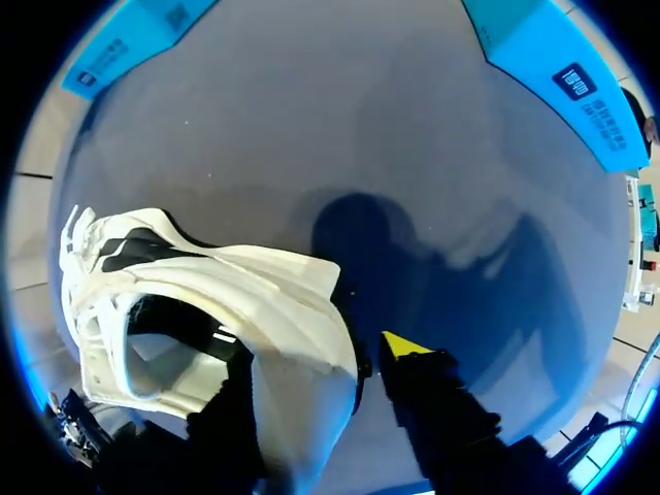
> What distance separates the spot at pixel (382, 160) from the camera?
About 14 centimeters.
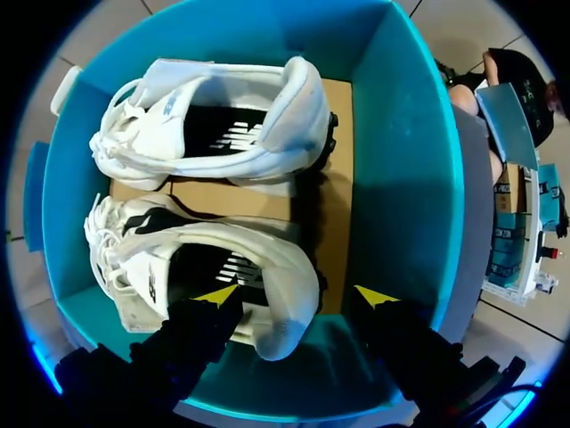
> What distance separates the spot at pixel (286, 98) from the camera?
About 7 centimeters.
